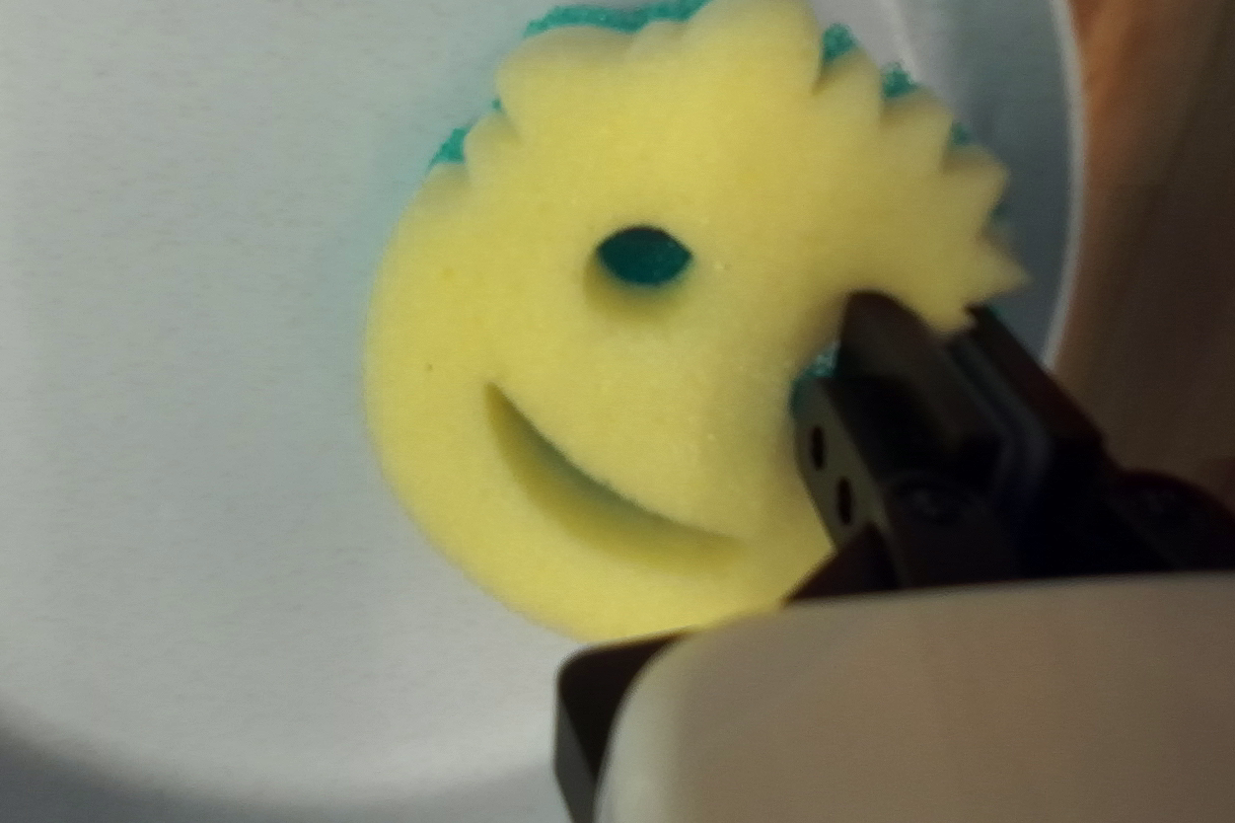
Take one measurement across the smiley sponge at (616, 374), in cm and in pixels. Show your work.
True span ~ 9.4 cm
Endpoints: (472, 577), (852, 44)
Span in the image = sqrt((852 - 472)**2 + (577 - 44)**2) = 655 px
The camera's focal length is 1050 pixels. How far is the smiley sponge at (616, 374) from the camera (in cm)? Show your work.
Distance = focal length * true span / span in the image = 1050 * 9.4 / 655 = 15.1 cm
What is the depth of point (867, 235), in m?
0.143
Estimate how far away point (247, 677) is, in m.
0.224
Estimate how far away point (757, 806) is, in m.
0.066
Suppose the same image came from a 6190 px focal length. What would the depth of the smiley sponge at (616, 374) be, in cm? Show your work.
Distance = focal length * true span / span in the image = 6190 * 9.4 / 655 = 88.8 cm
